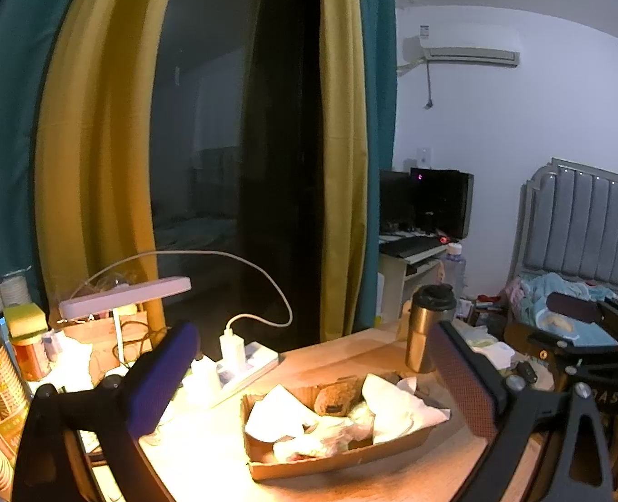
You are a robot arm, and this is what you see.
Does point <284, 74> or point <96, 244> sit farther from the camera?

Point <284, 74>.

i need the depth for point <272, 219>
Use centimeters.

Roughly 113.8 centimetres.

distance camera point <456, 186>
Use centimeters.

Roughly 161.5 centimetres.

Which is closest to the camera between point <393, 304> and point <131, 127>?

Point <131, 127>.

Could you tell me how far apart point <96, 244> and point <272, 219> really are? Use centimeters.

Roughly 75.7 centimetres.

